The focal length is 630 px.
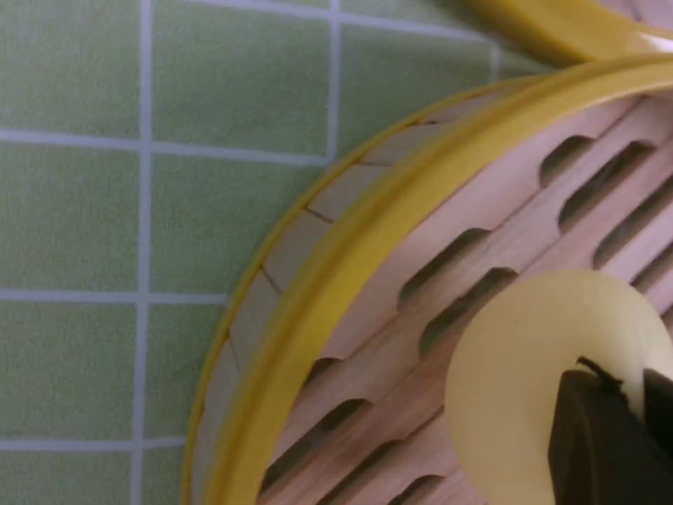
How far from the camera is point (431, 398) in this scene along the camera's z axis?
0.495ft

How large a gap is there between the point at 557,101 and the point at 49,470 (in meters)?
0.139

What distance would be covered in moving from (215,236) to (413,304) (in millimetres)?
51

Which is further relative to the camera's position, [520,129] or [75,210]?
[75,210]

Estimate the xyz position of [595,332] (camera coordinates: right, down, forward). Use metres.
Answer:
(0.046, 0.014, 0.112)

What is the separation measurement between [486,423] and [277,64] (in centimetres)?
9.6

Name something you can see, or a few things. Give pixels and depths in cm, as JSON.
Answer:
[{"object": "bun", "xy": [528, 365], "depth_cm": 11.5}]

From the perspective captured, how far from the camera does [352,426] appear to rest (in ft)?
0.484

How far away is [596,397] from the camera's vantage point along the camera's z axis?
10.0 cm

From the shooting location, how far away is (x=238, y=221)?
157 millimetres

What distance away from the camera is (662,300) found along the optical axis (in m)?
0.159

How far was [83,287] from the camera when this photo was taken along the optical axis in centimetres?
15.1

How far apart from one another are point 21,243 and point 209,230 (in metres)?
0.041

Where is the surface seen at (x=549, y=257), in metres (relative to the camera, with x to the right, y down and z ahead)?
(0.052, 0.001, 0.153)

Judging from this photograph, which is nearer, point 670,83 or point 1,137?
point 670,83

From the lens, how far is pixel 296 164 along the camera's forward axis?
159mm

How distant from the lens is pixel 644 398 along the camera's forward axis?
102 mm

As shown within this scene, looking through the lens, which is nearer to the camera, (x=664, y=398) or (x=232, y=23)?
(x=664, y=398)
